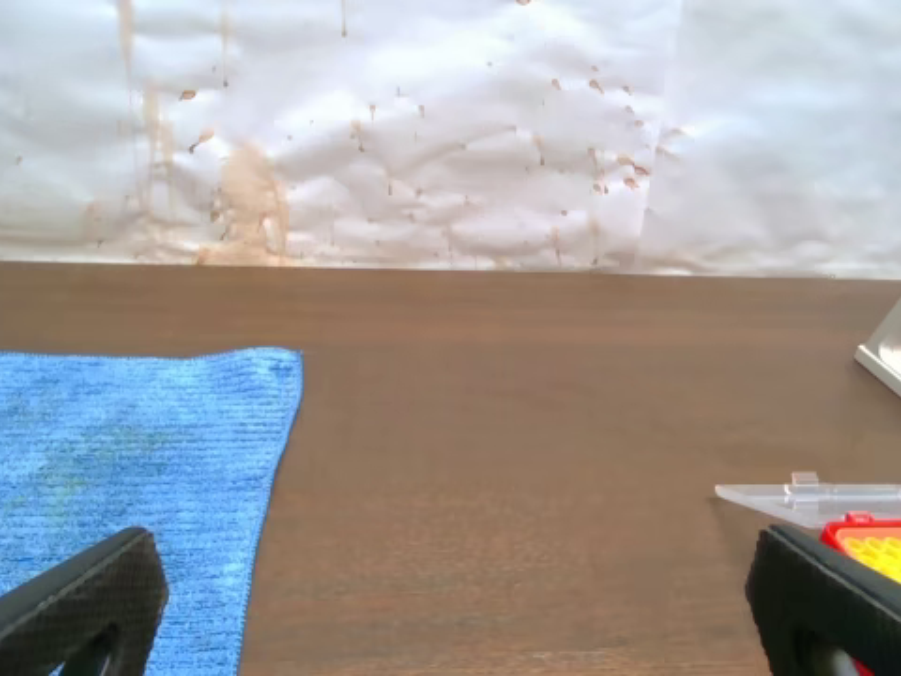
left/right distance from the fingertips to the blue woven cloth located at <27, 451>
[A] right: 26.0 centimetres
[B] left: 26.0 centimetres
[B] left: 26.0 centimetres
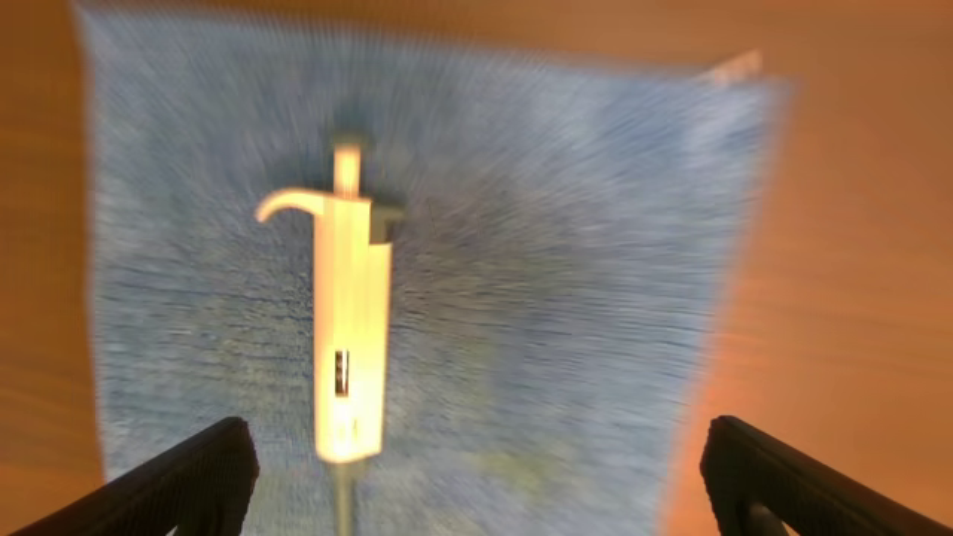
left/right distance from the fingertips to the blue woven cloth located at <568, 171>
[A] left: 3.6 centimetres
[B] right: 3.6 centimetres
[B] right: 3.6 centimetres
